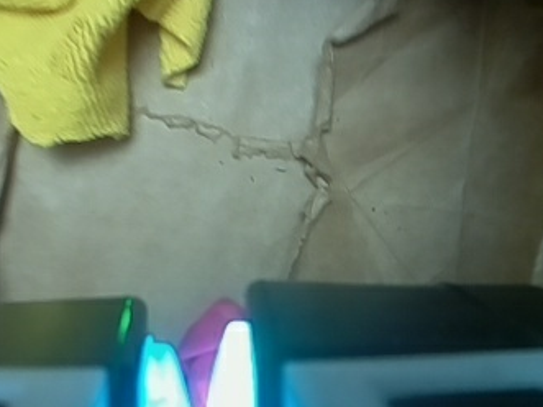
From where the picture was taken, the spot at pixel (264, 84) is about 18.4 centimeters away.
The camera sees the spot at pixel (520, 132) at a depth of 17.9 centimeters.
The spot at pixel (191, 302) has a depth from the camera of 18.8 centimeters.
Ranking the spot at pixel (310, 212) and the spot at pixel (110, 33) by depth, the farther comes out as the spot at pixel (310, 212).
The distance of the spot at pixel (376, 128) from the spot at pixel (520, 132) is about 4.4 centimeters.
